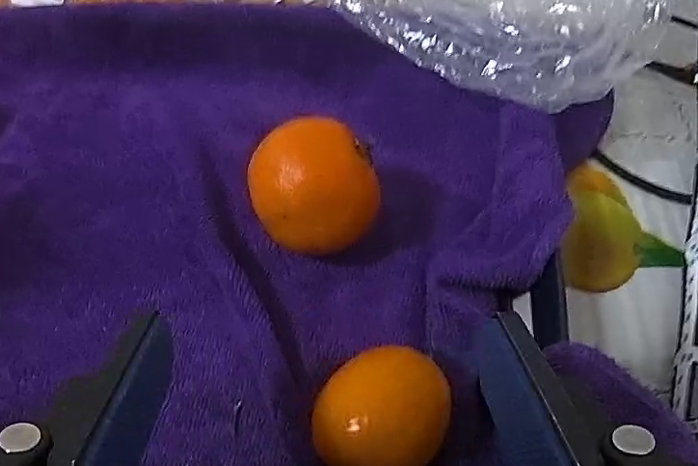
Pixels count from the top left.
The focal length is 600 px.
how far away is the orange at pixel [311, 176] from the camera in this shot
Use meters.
0.168 meters, roughly.
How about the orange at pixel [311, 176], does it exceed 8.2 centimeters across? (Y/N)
N.
